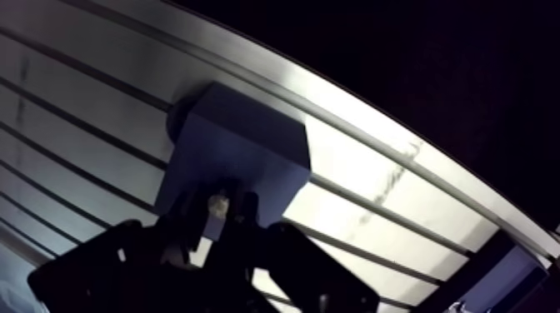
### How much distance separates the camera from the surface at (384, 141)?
The surface at (384, 141) sits about 24.3 centimetres away.

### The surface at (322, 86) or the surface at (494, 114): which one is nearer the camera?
It looks like the surface at (322, 86) is nearer.

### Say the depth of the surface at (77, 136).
24.8 centimetres from the camera.

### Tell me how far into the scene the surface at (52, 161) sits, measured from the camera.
26.1 centimetres.

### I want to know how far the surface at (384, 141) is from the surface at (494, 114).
It's about 116.2 centimetres.

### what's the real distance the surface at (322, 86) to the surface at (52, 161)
Around 26.4 centimetres.

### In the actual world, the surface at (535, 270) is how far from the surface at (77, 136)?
Roughly 55.4 centimetres.

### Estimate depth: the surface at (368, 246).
The depth is 29.3 centimetres.

